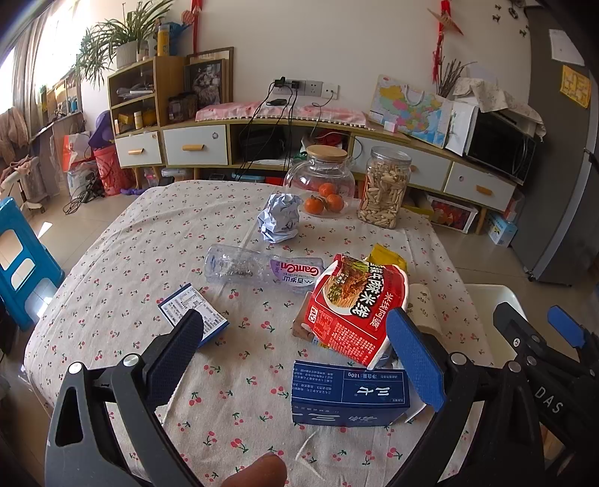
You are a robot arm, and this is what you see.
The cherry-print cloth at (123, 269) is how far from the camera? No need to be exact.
32 cm

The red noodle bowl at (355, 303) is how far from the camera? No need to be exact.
20 cm

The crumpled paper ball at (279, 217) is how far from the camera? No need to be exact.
37 cm

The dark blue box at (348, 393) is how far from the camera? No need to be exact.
16 cm

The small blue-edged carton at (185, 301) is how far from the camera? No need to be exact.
27 cm

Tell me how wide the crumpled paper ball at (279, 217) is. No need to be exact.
7 cm

